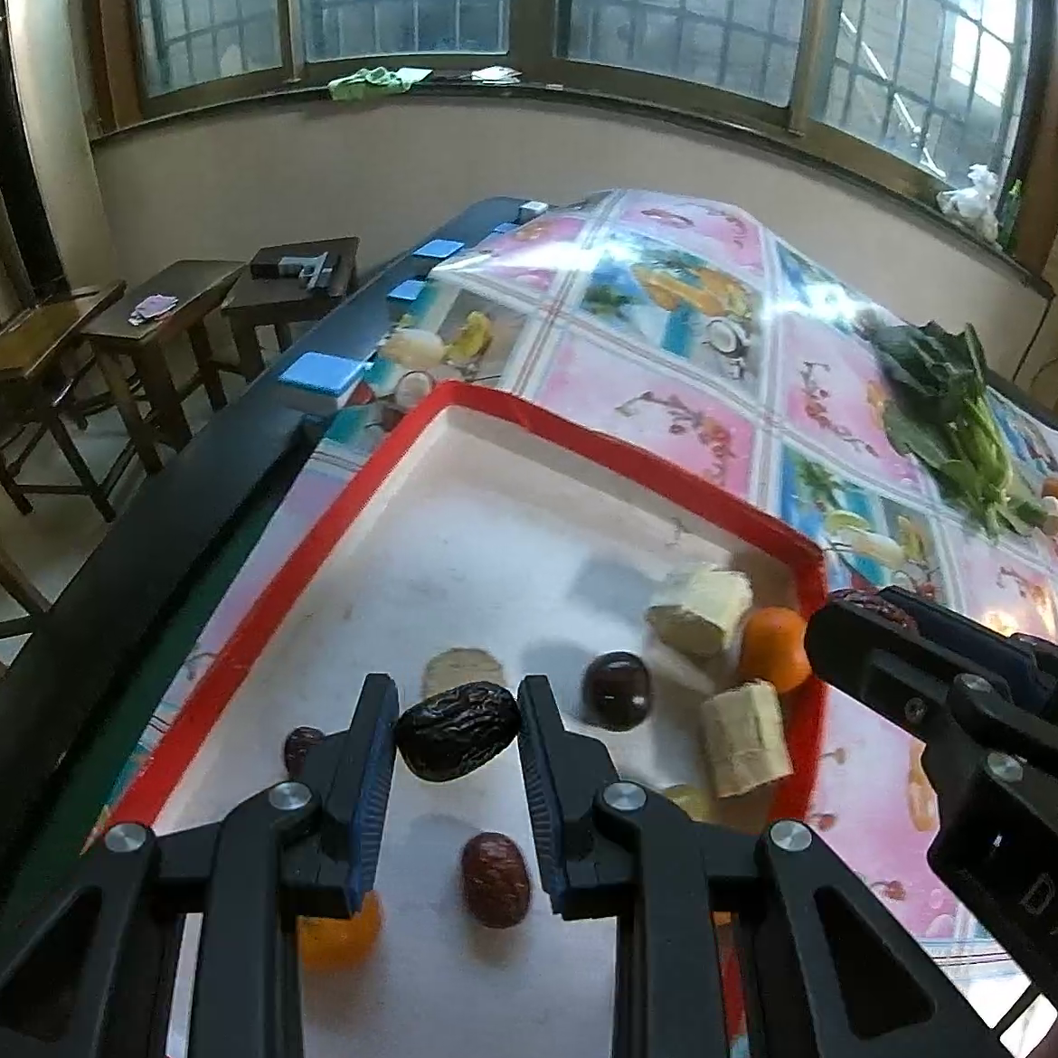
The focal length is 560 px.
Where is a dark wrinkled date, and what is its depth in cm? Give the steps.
Position in the image: (445, 736)
Edge pixels: (403, 758), (515, 702)
Size in pixels = √((515 − 403)² + (758 − 702)²) = 125 px
True size ≈ 2.6 cm
Depth = focal length × true size ÷ size in pixels = 560 × 2.6 ÷ 125 = 11.6 cm
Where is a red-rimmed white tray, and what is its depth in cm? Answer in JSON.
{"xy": [505, 528], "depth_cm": 22.6}
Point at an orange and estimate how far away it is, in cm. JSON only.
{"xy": [771, 643], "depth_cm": 17.3}
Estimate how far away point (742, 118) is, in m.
0.775
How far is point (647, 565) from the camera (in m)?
0.221
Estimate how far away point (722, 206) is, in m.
0.392
